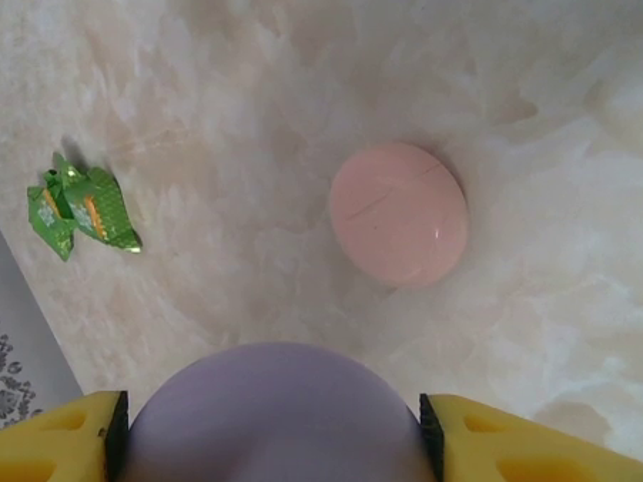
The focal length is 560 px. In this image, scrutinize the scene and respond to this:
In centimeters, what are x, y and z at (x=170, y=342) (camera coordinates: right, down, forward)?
(-10.4, 7.0, 38.2)

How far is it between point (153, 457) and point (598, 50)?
13.6 cm

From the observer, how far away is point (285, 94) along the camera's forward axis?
221 millimetres

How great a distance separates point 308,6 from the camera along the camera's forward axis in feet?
0.65

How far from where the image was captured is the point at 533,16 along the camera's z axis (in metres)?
0.15

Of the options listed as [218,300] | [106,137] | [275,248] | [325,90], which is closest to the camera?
[325,90]

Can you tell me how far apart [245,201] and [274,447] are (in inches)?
7.79

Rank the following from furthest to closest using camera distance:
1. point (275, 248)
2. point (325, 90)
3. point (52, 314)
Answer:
point (52, 314) > point (275, 248) > point (325, 90)

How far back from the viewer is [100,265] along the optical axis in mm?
425

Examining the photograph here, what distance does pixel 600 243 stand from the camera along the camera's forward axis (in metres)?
0.16

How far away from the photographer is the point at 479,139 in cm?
17.2

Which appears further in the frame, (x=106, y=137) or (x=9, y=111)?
(x=9, y=111)

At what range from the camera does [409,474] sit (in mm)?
80

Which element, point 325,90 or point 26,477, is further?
point 325,90

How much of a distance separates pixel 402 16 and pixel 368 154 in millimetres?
44

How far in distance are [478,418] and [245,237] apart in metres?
0.20

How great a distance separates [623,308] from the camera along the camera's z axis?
0.531ft

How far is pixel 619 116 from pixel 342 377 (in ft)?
0.35

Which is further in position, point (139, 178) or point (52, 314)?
point (52, 314)

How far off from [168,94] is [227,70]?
52 millimetres

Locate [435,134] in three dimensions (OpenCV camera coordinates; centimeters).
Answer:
(3.6, -3.4, 18.2)

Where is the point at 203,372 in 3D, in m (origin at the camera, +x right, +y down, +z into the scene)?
(-0.018, 0.020, 0.084)

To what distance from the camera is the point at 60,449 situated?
70 millimetres
